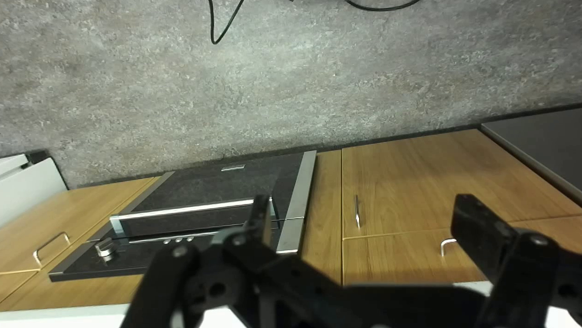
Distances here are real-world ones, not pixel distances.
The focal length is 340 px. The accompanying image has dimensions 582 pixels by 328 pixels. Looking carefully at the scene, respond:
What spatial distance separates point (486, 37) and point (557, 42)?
21.7 cm

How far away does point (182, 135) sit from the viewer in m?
1.431

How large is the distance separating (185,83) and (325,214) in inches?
33.59

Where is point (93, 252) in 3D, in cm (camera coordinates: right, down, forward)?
(-49.7, 22.3, 85.8)

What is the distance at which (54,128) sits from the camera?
1504 millimetres

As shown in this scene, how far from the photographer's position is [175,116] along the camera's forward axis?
55.29 inches

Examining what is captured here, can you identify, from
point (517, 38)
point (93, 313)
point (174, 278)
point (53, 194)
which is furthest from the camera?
point (53, 194)

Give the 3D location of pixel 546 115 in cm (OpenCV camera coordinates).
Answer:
(79.7, -15.1, 105.6)

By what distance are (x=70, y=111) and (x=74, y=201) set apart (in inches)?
15.64

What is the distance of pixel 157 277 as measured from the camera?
97mm

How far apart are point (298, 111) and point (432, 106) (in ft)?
1.628

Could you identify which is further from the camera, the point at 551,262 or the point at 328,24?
the point at 328,24

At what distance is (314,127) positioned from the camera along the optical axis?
52.58 inches

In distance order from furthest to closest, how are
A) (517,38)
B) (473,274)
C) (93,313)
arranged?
(517,38)
(93,313)
(473,274)

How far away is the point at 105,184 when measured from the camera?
149.5cm

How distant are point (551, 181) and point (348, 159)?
0.549m

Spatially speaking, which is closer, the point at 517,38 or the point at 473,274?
the point at 473,274

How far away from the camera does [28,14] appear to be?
4.333ft

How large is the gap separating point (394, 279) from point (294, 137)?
871mm

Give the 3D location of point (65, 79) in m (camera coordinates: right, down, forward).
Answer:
(-0.931, -0.347, 1.407)

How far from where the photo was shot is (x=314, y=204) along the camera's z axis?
0.875 m

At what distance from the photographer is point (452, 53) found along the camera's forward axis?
1163mm

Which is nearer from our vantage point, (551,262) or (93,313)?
(551,262)
